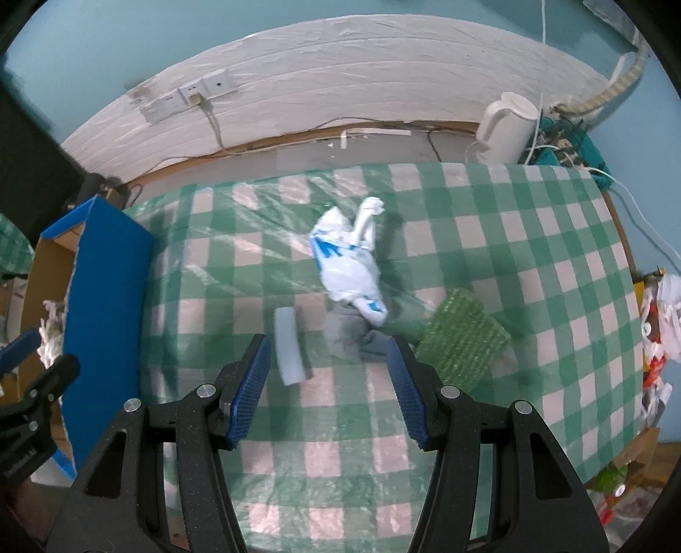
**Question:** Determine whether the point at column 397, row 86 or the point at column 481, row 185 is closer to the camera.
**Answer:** point at column 481, row 185

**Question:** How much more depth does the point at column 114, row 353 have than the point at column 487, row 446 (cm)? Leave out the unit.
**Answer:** 3.0

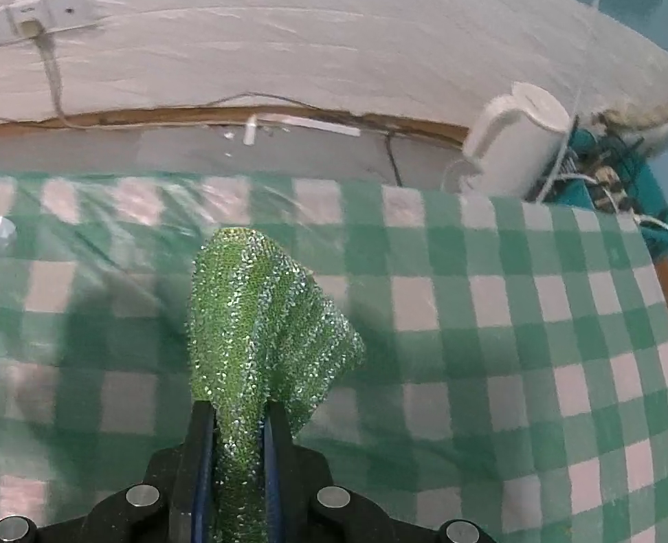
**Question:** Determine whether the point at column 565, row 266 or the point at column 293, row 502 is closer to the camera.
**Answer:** point at column 293, row 502

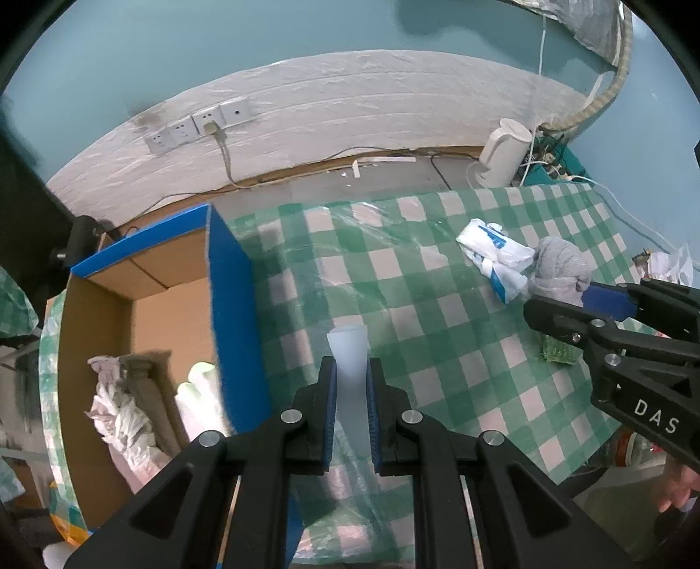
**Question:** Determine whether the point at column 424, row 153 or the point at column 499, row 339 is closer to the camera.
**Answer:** point at column 499, row 339

